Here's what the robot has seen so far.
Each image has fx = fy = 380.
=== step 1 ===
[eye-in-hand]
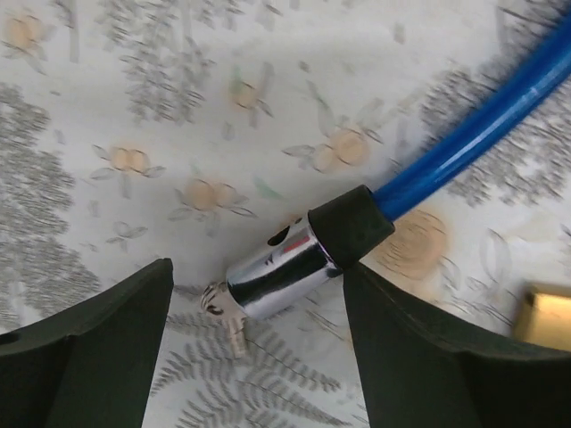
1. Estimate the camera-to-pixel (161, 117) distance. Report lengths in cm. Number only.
14.5
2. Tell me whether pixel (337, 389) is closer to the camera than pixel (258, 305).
no
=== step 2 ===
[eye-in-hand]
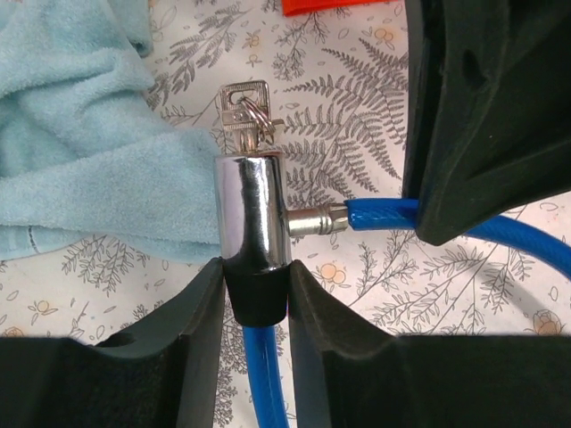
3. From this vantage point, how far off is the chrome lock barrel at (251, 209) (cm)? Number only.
12.5
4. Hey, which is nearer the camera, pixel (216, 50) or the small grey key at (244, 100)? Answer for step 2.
small grey key at (244, 100)
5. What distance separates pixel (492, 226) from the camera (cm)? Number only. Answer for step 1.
13.9
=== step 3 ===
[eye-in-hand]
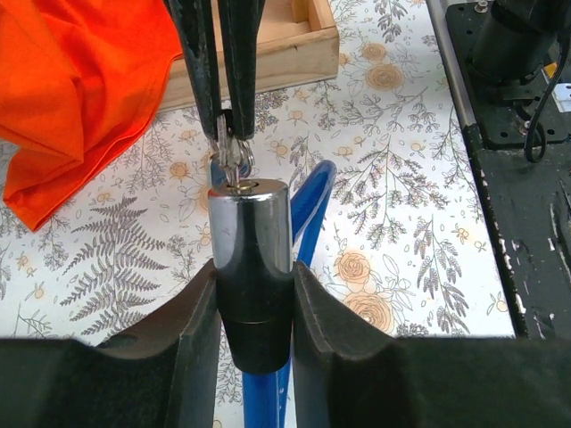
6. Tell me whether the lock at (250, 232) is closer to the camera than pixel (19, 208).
yes
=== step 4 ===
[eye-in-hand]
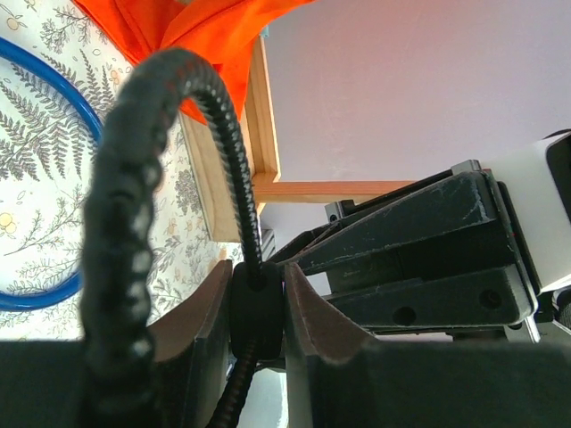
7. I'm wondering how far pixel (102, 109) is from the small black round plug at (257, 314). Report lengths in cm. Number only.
30.9
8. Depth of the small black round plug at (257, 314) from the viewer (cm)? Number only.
12.3
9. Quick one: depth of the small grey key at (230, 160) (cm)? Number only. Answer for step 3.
10.8
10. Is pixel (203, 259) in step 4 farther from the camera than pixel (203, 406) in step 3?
yes
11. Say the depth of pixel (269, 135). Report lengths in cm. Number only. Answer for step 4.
71.1
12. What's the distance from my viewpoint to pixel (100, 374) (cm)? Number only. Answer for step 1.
8.2
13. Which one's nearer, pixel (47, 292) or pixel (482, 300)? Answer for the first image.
pixel (482, 300)
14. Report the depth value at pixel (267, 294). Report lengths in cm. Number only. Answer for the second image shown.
12.8
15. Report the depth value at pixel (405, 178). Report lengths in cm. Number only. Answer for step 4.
78.1
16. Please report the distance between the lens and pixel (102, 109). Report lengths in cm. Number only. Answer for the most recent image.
35.1
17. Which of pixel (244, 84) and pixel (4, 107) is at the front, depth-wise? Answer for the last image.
pixel (4, 107)
